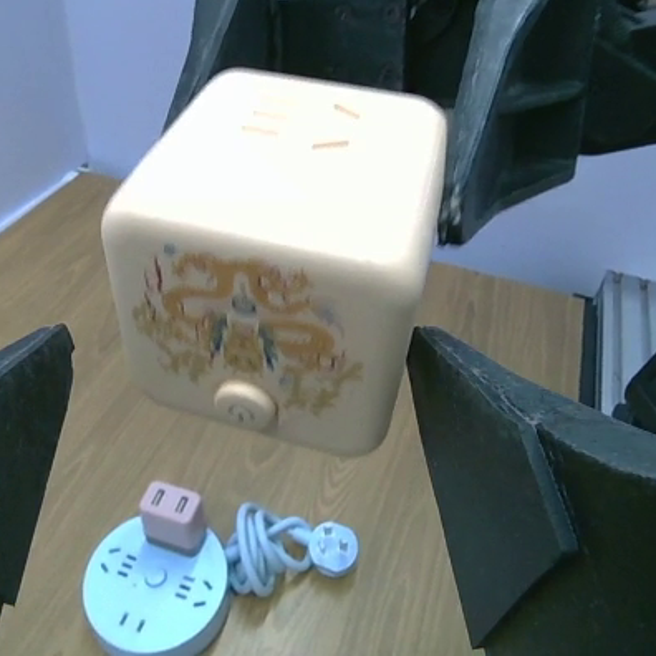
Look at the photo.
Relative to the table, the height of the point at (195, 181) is 0.417 metres.
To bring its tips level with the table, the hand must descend 0.371 metres.
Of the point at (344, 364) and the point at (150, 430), the point at (150, 430) is lower.
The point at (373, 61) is 0.405 metres above the table.
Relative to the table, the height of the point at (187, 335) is 0.390 metres.
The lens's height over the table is 0.474 metres.
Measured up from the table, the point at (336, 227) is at 0.416 metres.
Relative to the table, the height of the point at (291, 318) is 0.400 metres.
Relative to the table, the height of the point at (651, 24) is 0.402 metres.
